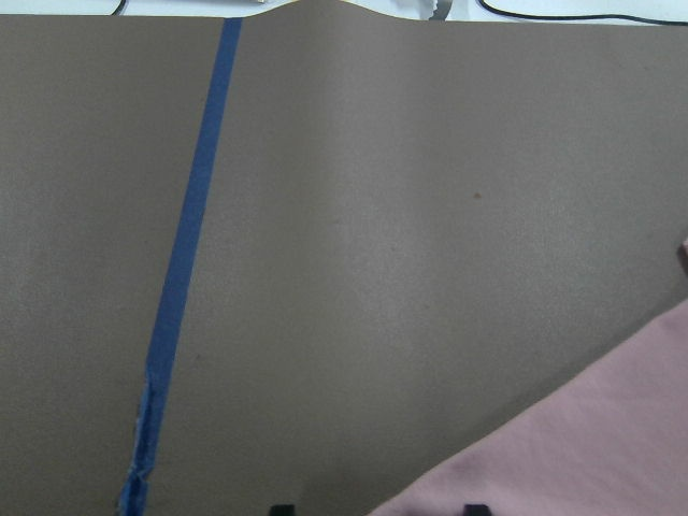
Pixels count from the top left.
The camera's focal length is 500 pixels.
depth of the point at column 478, row 256
Reply in plain English.
Answer:
20.1 centimeters or so.
Depth estimate for the point at column 682, row 468, please. Reply in plain English.
Answer:
The depth is 16.3 centimeters.
In this picture, how far from the camera is the point at column 239, row 472? Reply in plain English.
Answer:
Approximately 16.3 centimeters.
What's the depth of the point at column 479, row 367 in this frame? Reply in plain English.
Answer:
The depth is 17.9 centimeters.
does the point at column 268, row 155 sit closer to the lens than the point at column 283, row 328 does
Answer:
no
Is the point at column 503, row 86 more distant from the camera than 50 centimeters?
Answer:
no
What's the 3D distance the point at column 478, row 256 to the point at column 503, row 86? Reply in plain English.
Answer:
I get 9.9 centimeters.
